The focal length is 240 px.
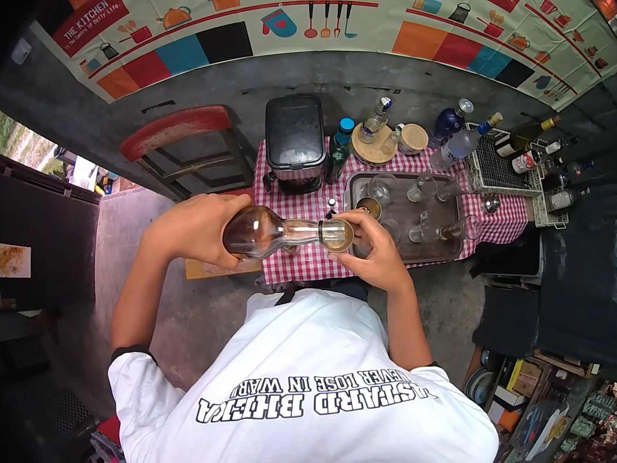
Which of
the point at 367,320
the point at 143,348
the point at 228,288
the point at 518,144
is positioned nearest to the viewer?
the point at 143,348

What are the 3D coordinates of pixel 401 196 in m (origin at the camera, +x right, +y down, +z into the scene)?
(0.305, -0.115, 0.733)

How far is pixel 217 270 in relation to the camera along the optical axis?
96.2 centimetres

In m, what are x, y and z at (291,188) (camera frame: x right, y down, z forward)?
(-0.053, -0.130, 0.724)

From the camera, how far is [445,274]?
4.390 feet

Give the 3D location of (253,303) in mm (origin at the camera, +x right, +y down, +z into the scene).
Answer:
(-136, 177, 557)

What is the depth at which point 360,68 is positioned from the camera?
1.516ft

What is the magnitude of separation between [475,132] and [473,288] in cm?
125.4

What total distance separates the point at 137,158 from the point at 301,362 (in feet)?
2.68

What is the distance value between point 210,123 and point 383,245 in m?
0.61

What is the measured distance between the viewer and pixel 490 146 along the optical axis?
690 millimetres

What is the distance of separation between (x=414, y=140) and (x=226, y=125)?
594 mm

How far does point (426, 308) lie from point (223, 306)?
1298mm

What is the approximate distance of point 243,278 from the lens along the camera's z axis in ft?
4.29

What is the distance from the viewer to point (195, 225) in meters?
0.26

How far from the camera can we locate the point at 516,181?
0.68 meters

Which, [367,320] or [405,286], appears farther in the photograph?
[367,320]

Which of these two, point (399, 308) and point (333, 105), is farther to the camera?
point (333, 105)

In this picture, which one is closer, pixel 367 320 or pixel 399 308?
pixel 399 308

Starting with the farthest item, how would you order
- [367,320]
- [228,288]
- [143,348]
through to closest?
1. [228,288]
2. [367,320]
3. [143,348]

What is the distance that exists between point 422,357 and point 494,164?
80.5 cm

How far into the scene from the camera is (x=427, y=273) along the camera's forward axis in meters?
1.31

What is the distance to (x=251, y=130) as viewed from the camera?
0.76 metres
